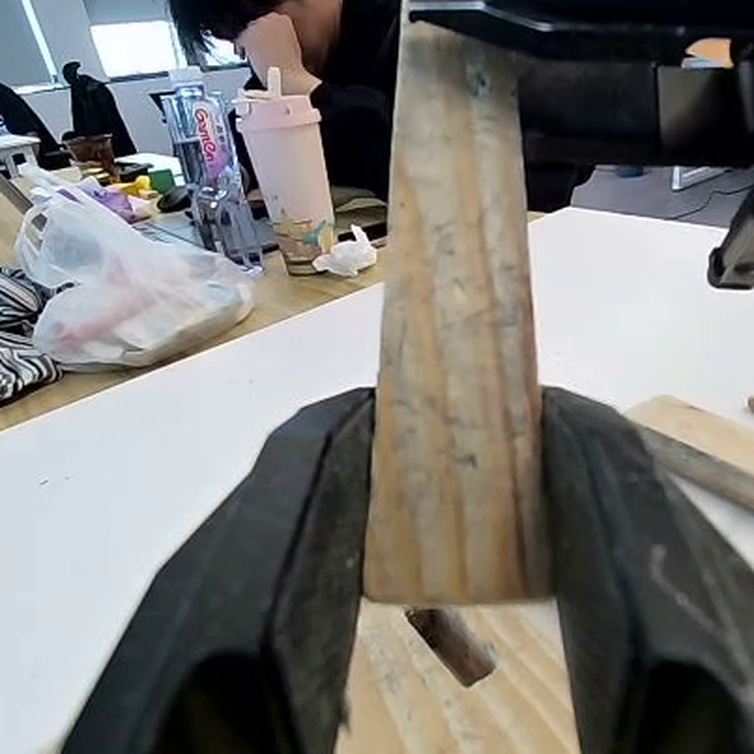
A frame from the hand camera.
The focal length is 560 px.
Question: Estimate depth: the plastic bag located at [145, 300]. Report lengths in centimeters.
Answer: Depth: 48.1 cm.

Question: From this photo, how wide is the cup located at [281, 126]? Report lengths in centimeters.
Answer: Probably around 7.9 cm.

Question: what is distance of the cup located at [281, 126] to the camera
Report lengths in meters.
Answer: Roughly 0.615 m.

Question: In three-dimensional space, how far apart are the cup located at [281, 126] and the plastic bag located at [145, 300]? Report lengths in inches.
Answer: Approximately 10.0 in.

